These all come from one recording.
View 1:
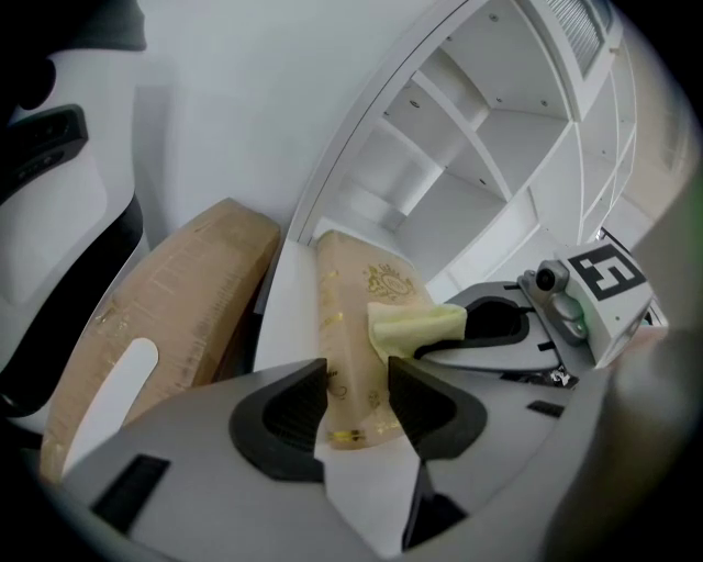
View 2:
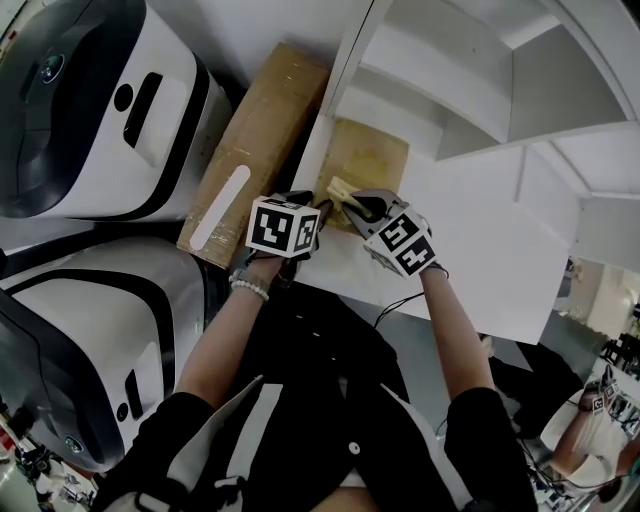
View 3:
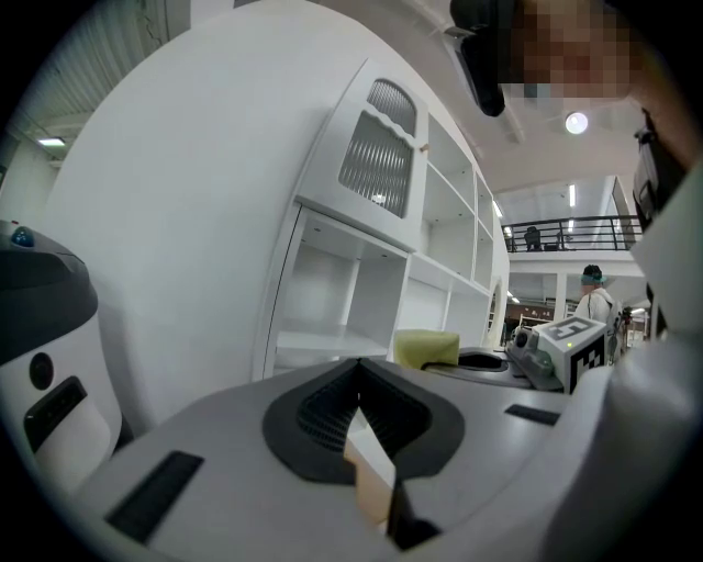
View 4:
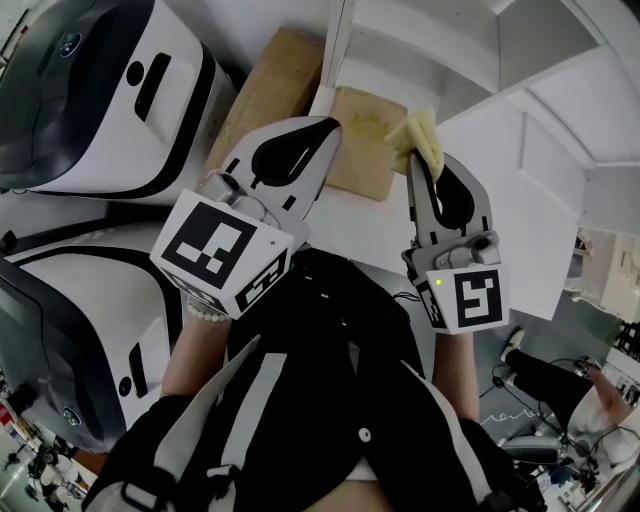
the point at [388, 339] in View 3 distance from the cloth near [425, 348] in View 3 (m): 0.253
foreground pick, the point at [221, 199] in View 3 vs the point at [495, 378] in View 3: point at [495, 378] in View 3
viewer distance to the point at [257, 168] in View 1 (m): 0.334
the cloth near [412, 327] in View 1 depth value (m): 0.099
